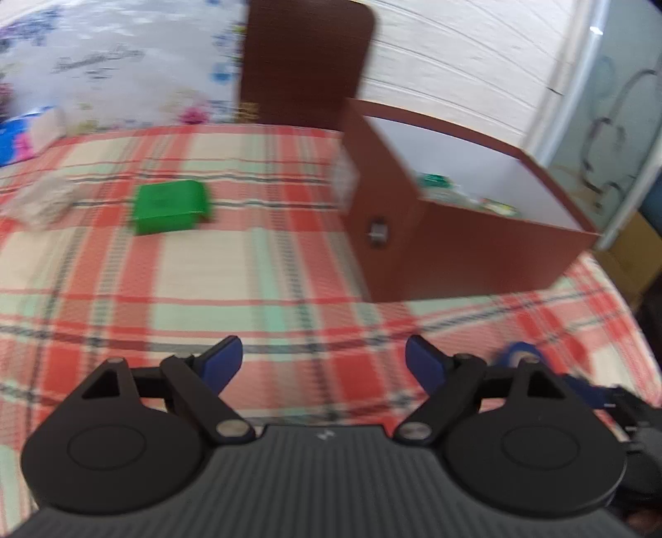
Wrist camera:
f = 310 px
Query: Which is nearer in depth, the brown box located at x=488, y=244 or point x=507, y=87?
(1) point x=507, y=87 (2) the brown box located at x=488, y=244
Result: (2) the brown box located at x=488, y=244
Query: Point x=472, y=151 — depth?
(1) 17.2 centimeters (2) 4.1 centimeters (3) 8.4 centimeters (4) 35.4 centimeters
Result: (4) 35.4 centimeters
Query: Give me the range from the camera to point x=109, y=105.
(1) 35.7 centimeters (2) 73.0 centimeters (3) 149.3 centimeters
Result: (1) 35.7 centimeters
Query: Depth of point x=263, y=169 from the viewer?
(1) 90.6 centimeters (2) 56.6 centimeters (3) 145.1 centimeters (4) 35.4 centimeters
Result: (4) 35.4 centimeters
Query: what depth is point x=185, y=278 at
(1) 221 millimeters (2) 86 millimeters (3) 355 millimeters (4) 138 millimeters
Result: (1) 221 millimeters
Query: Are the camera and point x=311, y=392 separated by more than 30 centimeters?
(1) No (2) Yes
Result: (1) No
